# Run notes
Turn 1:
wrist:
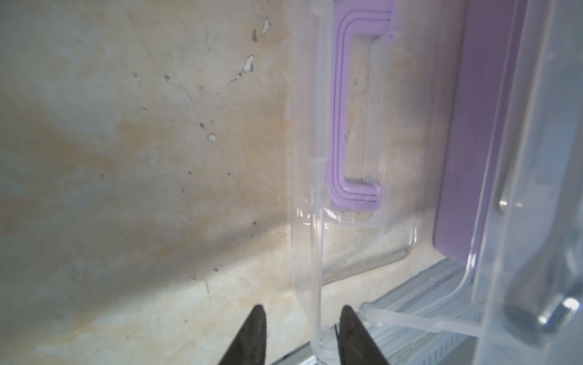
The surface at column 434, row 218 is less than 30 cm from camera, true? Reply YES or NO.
YES
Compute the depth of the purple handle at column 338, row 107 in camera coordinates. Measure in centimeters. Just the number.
13.9
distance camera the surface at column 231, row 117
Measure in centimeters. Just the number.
11.5
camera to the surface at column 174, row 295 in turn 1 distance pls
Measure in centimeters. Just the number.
11.5
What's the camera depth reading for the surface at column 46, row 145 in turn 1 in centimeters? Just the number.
8.7
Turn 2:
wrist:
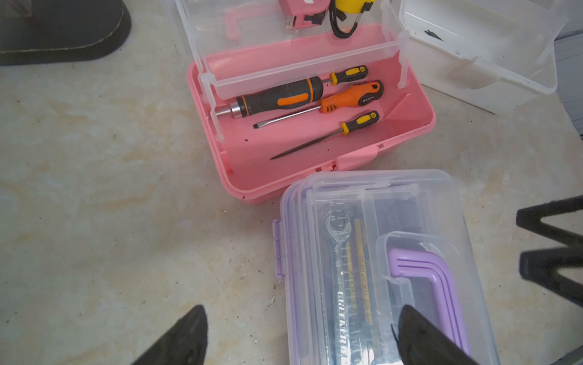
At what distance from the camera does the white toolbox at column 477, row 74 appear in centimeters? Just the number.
30.6
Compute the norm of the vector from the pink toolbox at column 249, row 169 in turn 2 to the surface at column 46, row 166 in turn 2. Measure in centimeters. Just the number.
22.1
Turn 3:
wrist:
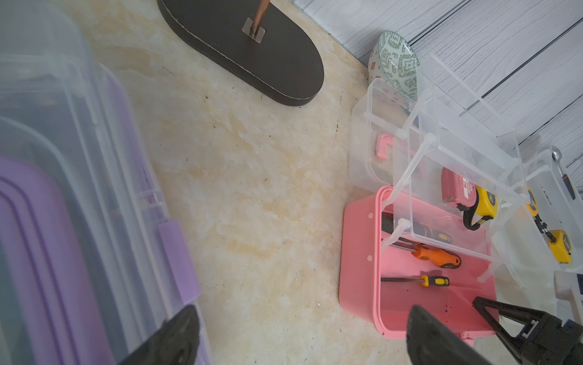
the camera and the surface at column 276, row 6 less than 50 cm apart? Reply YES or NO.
YES
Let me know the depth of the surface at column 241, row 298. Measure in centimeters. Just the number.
21.5
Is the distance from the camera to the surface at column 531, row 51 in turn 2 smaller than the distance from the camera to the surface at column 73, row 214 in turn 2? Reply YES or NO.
NO
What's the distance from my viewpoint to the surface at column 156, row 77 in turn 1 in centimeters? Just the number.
9.9
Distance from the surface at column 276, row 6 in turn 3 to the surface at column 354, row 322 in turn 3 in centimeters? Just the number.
43.9
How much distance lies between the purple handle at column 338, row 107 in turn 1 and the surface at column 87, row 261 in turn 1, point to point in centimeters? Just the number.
15.4
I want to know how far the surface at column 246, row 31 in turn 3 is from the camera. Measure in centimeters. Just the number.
26.9
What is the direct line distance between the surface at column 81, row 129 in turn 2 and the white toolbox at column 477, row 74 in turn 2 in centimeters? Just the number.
52.8
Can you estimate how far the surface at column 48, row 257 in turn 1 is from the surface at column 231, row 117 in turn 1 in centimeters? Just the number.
9.9
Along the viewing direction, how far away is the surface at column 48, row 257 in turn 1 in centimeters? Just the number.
9.2
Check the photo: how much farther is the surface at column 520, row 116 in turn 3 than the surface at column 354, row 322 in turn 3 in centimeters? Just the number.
17.7
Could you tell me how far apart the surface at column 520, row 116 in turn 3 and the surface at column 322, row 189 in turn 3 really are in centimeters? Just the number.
49.3
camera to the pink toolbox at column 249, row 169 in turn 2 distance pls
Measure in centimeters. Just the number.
27.6
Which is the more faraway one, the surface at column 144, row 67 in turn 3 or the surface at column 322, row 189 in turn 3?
surface at column 322, row 189 in turn 3
